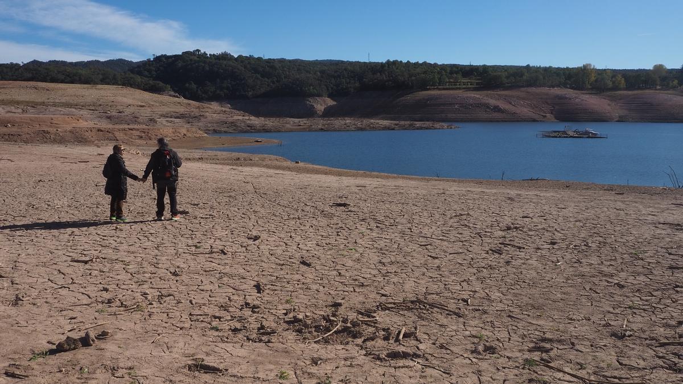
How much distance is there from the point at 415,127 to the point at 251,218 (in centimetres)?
5297

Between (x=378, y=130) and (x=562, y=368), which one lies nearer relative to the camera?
(x=562, y=368)

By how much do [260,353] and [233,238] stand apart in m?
3.75

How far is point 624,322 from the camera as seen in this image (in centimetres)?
542

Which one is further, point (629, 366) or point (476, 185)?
point (476, 185)

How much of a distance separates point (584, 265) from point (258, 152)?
26.5 meters

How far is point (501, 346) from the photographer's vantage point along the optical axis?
16.0 ft

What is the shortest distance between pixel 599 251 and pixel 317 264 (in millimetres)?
3876

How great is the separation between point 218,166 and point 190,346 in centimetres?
1520

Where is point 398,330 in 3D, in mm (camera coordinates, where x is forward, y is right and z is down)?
(5176, 507, 1226)

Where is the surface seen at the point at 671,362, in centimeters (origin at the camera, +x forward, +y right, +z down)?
(459, 260, 134)

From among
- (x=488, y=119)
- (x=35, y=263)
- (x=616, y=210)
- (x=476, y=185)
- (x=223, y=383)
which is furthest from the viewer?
(x=488, y=119)

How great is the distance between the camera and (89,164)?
17.5 metres

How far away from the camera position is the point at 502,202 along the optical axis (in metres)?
12.2

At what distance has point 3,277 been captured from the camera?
6285 mm

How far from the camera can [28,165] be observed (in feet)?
53.4

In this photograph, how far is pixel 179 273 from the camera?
6.59 m

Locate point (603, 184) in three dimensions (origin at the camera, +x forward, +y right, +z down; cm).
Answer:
(2080, 934, -28)

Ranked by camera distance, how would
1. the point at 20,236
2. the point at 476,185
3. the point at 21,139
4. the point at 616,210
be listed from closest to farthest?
the point at 20,236 → the point at 616,210 → the point at 476,185 → the point at 21,139

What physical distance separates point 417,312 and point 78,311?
3.18m

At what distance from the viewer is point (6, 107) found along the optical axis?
39594 millimetres

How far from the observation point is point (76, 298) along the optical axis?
573 cm

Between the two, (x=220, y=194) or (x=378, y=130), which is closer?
(x=220, y=194)
